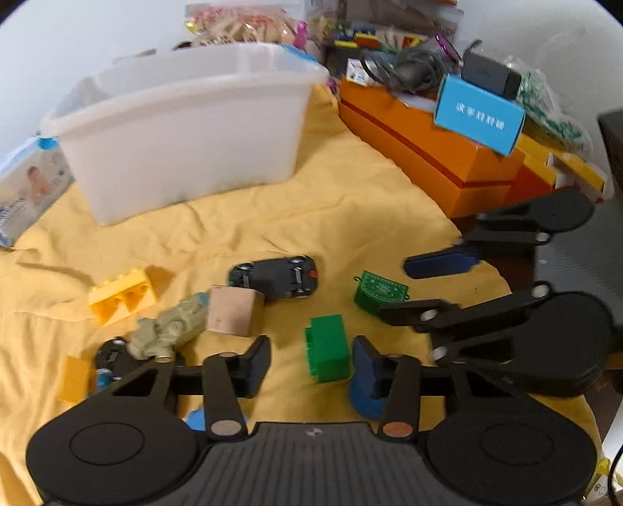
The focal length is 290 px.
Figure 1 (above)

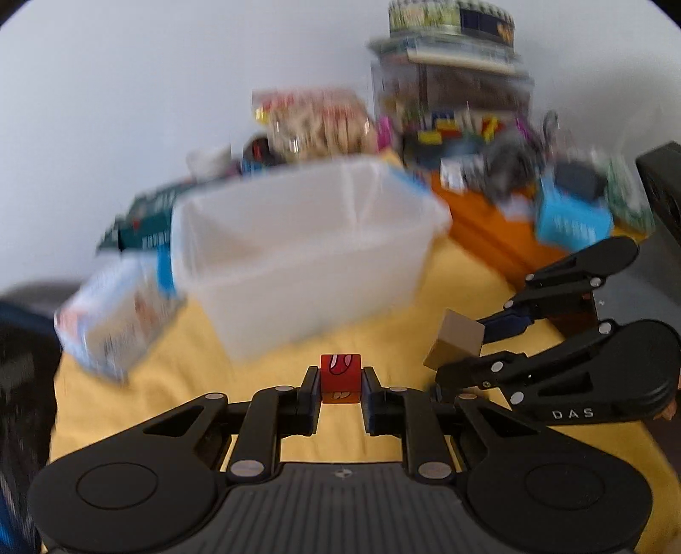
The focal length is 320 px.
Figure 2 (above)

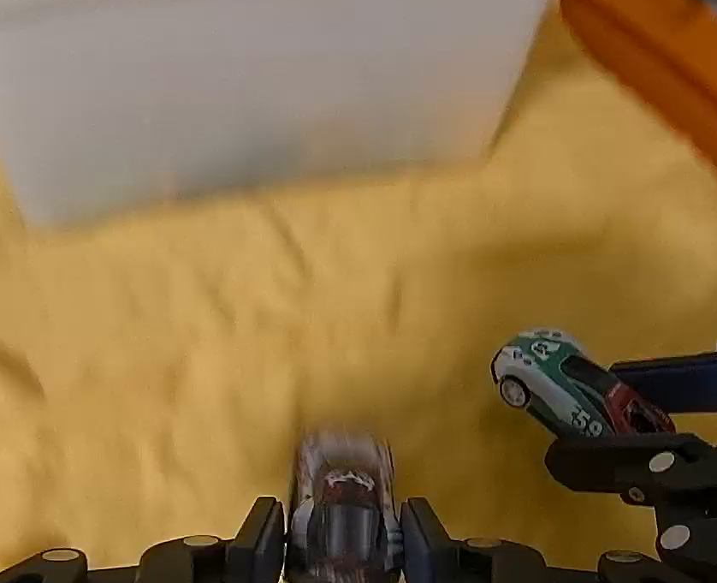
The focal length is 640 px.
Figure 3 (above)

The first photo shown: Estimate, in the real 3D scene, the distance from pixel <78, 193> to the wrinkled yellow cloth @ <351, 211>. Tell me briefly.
Just about 0.339 metres.
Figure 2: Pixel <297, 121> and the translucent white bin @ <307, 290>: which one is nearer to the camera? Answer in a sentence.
The nearer one is the translucent white bin @ <307, 290>.
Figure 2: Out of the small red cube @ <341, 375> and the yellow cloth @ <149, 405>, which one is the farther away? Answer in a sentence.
The yellow cloth sits farther back.
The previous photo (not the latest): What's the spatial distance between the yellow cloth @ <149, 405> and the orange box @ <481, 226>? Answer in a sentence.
It's about 0.508 metres.
